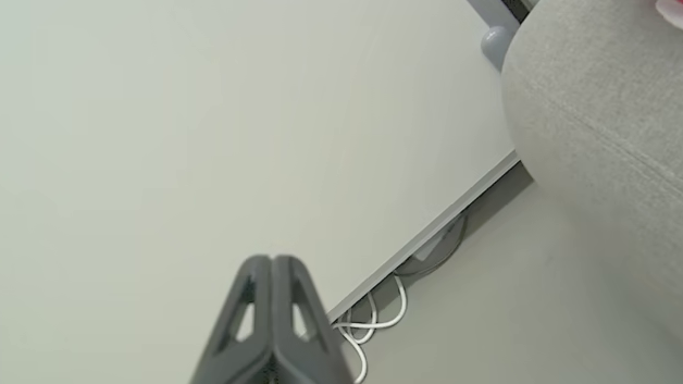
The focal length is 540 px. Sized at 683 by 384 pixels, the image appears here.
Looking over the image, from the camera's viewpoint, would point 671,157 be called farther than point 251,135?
No

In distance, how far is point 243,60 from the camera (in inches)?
27.25

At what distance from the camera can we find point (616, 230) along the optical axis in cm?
33.2

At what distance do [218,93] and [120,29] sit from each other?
0.14 meters

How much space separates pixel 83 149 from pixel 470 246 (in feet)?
1.96

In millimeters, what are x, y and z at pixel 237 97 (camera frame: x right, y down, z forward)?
(-140, -124, 709)

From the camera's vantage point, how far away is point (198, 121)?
0.71 m

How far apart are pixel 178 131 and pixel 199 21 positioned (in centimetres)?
14.4

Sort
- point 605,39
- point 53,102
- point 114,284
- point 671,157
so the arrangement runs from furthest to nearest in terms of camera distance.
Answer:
1. point 114,284
2. point 53,102
3. point 605,39
4. point 671,157

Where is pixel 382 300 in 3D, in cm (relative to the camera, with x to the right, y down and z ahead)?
(6.8, 19.1, 93.4)

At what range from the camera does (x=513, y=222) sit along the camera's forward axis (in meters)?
0.84

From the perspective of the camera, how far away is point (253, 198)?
2.534 feet

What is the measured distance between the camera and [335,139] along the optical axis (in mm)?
759

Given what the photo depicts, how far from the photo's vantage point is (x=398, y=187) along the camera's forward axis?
0.81 metres

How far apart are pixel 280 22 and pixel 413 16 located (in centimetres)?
17.0

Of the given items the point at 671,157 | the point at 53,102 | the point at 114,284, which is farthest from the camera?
the point at 114,284

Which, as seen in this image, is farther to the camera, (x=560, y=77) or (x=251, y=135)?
(x=251, y=135)

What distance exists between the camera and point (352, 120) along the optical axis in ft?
2.47

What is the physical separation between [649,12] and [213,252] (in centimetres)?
62.6

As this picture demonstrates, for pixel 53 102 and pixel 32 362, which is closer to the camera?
pixel 53 102

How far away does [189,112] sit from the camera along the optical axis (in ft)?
2.31

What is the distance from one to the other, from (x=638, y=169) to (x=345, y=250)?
57.0 cm

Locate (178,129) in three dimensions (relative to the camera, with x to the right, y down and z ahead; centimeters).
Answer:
(-22.1, -8.4, 71.0)
